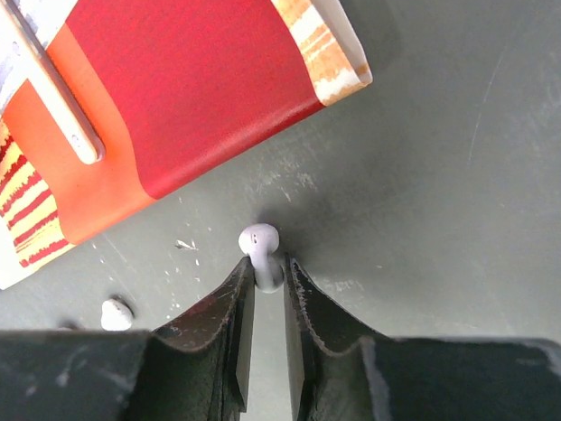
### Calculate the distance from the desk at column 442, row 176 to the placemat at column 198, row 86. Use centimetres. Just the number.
8.6

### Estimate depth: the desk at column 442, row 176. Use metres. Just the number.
0.107

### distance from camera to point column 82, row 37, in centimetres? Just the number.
14.5

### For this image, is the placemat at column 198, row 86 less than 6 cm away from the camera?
Nope.

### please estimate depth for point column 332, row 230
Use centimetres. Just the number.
13.3

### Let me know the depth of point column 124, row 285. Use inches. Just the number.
8.9

